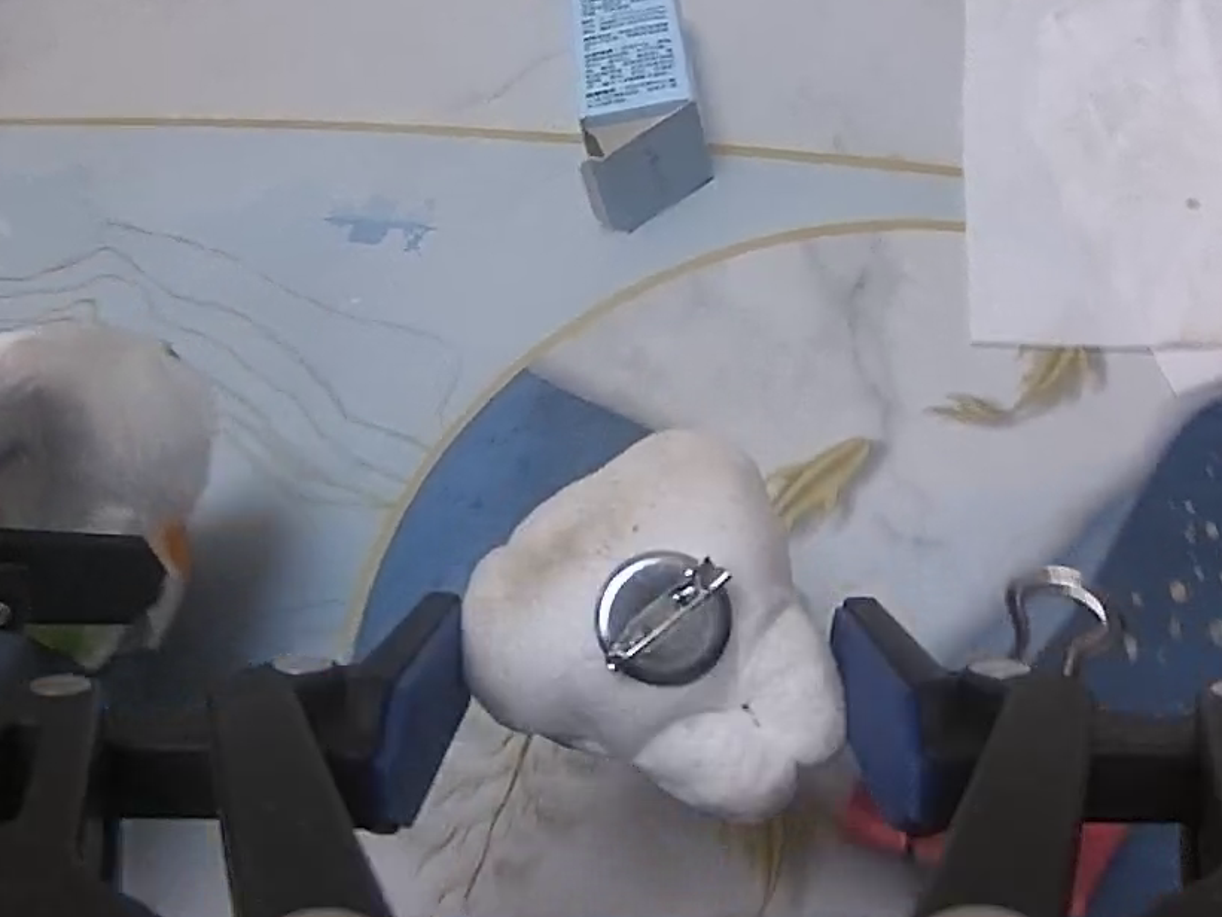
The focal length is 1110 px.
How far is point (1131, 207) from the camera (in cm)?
27.9
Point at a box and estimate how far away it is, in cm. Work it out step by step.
Location: (643, 133)
Endpoints: (579, 92), (687, 69)
Size in pixels = √((687 - 579)² + (92 - 69)²) = 110 px
Real size ≈ 3.0 cm
Distance from the camera = focal length × real size / size in pixels = 1110 × 3.0 / 110 = 30.3 cm
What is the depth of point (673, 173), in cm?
29.9
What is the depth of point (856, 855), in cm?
19.8
